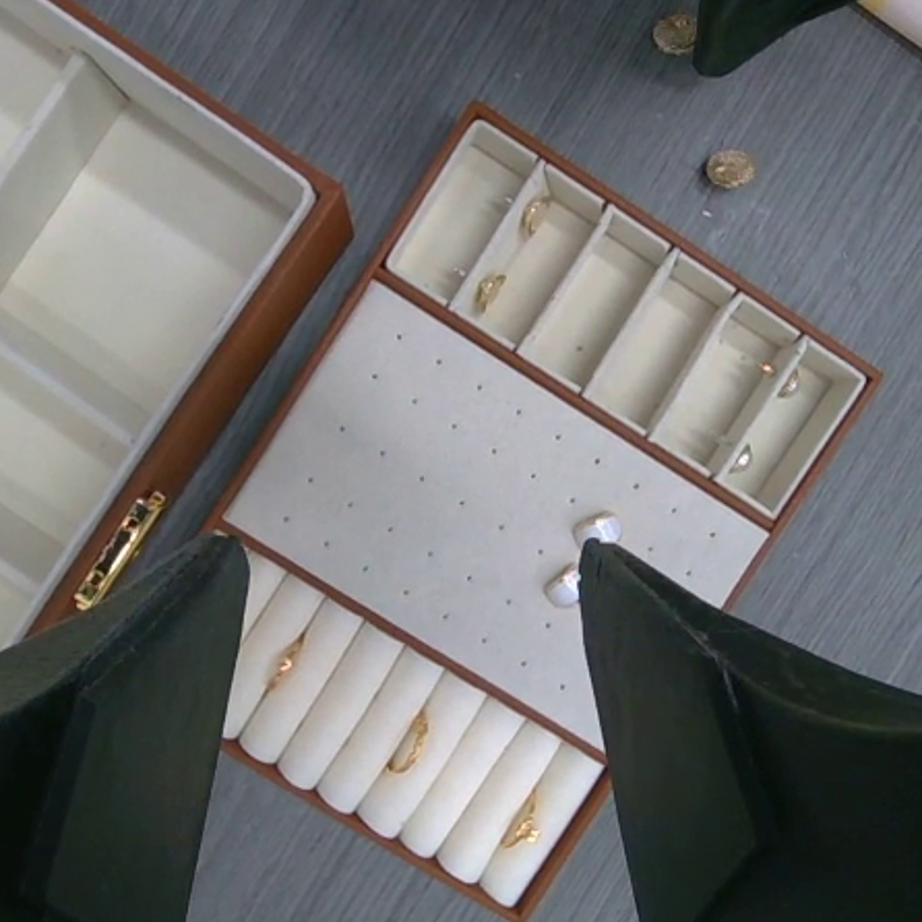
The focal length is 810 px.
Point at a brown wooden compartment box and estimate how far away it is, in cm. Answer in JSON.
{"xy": [478, 414], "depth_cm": 25.0}
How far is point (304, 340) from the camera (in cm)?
26.8
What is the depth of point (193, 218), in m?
0.262
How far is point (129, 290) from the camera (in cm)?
26.3
